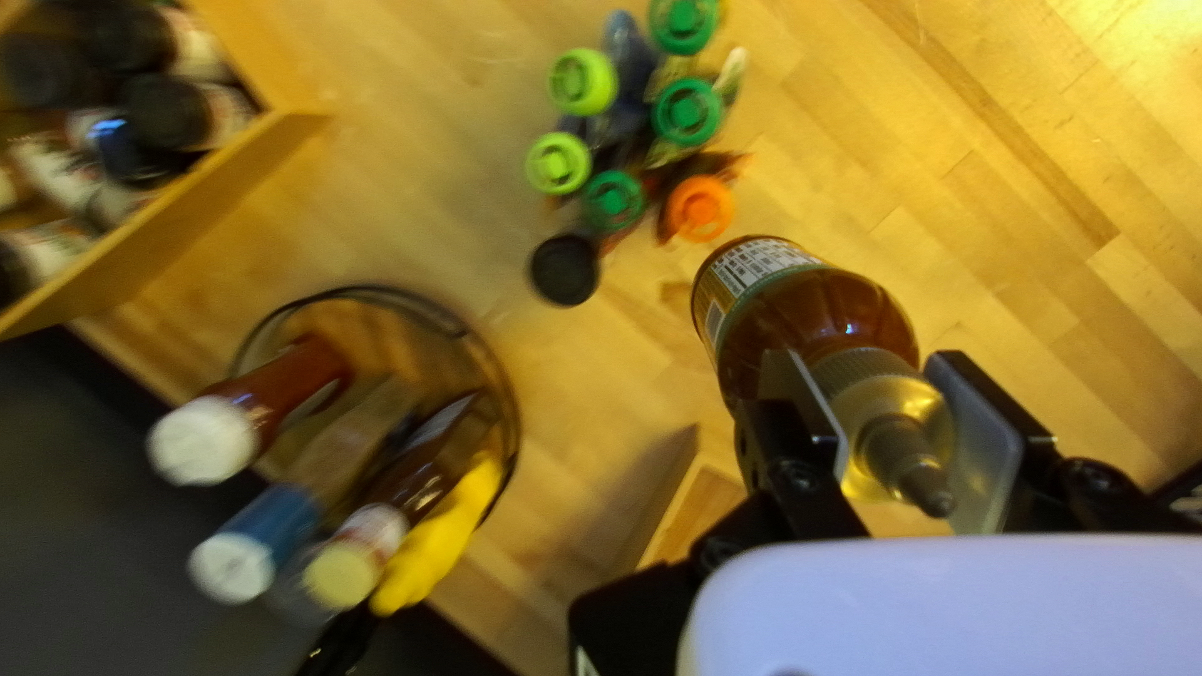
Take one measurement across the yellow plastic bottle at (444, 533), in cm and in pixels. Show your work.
Real span: about 14.8 cm
Endpoints: (374, 615), (503, 465)
Apparent span = sqrt((503 - 374)^2 + (615 - 465)^2) = 198 px
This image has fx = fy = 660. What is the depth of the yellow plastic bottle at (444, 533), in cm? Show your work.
Distance from the camera = focal length * real span / apparent span = 660 * 14.8 / 198 = 49.3 cm
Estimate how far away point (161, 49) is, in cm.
39.0
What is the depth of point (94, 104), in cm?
41.7
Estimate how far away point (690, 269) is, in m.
0.501
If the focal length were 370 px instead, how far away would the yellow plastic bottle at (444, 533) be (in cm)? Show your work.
Distance from the camera = focal length * real span / apparent span = 370 * 14.8 / 198 = 27.7 cm
